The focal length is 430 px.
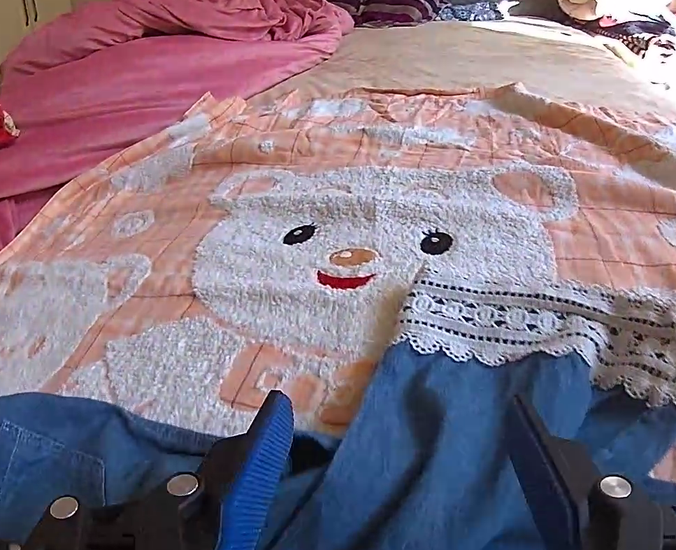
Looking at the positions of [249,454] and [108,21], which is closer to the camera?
[249,454]

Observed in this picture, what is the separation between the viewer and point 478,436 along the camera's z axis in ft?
0.541

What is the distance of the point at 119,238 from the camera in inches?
15.68

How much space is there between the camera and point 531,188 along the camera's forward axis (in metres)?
0.341

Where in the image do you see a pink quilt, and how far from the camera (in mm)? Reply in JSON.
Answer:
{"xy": [158, 57], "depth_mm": 665}

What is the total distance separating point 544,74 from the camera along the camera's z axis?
68.1 cm

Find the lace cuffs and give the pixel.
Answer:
(528,323)

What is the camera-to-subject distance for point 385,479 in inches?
6.25

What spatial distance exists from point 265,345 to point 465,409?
0.125 metres

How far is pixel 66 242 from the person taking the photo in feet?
1.389

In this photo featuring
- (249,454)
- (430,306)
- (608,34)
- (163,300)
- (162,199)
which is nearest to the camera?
(249,454)

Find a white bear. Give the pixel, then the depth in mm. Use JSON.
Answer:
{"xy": [368, 225], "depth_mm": 331}

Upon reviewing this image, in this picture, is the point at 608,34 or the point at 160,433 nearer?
the point at 160,433

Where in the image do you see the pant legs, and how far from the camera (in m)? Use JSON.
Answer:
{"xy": [437, 498], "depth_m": 0.144}

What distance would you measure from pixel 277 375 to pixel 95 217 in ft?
1.223

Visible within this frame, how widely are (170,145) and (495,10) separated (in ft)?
5.109

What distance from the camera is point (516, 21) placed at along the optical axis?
133.8 cm

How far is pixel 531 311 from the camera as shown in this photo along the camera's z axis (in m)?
0.224

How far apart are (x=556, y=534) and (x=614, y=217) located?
0.310m

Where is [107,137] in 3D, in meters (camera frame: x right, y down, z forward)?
(-0.392, -0.230, 0.620)

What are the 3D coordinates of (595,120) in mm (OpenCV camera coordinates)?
(302, -193, 425)
